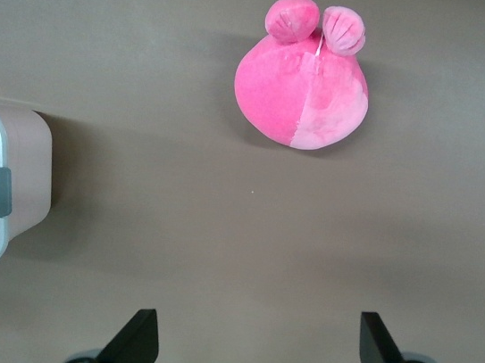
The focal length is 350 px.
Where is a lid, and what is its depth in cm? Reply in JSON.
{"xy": [4, 175], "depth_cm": 42.1}
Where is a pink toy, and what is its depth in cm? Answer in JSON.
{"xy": [302, 91], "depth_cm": 41.6}
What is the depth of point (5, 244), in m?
0.457
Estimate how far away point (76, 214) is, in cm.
59.4
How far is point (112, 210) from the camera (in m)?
0.592
